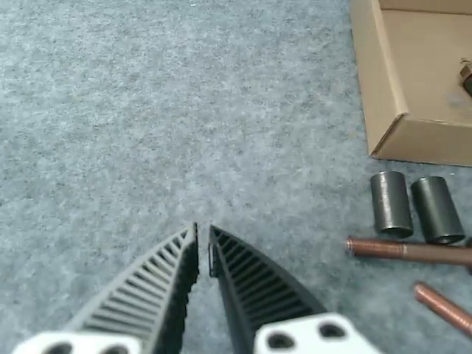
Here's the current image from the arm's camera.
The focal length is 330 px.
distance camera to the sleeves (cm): 17.2
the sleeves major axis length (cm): 3.4
